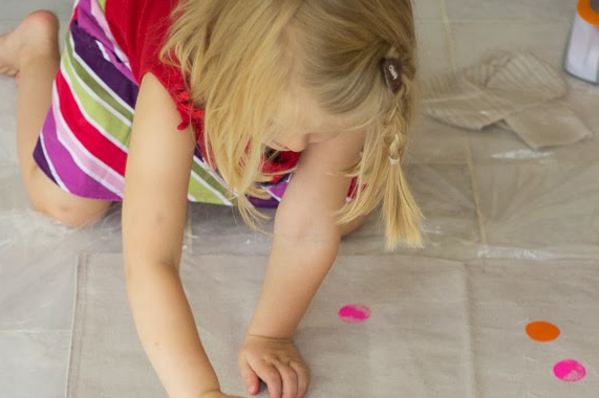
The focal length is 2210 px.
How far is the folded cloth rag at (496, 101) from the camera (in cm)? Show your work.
Edges: (425, 87), (589, 135)
Physical span ≈ 18.9 cm
Span in pixels = √((589 − 425)² + (135 − 87)²) = 171 px
Distance = focal length × physical span ÷ span in pixels = 2210 × 18.9 ÷ 171 = 244.3 cm
